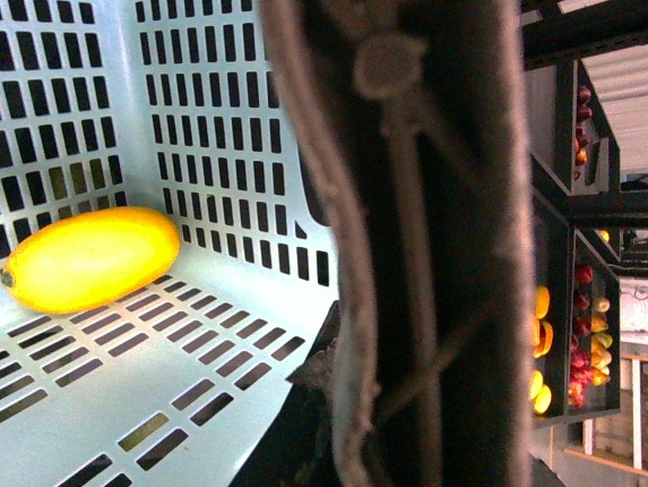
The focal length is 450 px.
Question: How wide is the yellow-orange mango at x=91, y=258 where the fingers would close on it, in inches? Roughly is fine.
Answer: 2 in

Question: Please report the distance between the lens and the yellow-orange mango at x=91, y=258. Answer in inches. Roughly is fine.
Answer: 11 in

